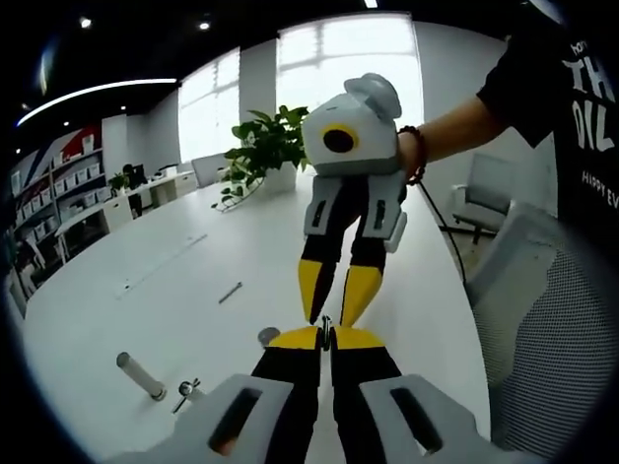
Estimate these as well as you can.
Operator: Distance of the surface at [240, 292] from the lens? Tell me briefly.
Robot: The surface at [240, 292] sits 0.296 meters from the camera.
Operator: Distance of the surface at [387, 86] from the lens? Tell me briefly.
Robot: The surface at [387, 86] sits 0.121 meters from the camera.
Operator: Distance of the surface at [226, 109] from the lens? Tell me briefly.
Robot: The surface at [226, 109] sits 2.850 meters from the camera.
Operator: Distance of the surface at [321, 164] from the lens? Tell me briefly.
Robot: The surface at [321, 164] sits 0.170 meters from the camera.
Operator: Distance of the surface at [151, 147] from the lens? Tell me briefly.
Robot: The surface at [151, 147] sits 3.965 meters from the camera.
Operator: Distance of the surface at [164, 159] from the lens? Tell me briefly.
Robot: The surface at [164, 159] sits 3.892 meters from the camera.
